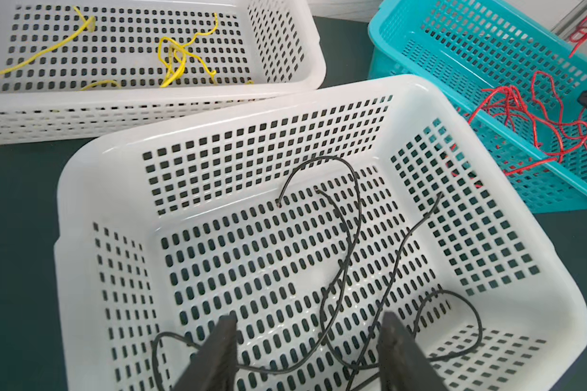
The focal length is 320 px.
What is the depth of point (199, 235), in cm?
30.7
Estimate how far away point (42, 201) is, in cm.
28.3
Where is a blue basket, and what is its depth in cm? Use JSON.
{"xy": [447, 33], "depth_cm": 54.9}
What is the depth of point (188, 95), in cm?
25.9
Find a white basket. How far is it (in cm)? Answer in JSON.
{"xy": [180, 247], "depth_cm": 29.4}
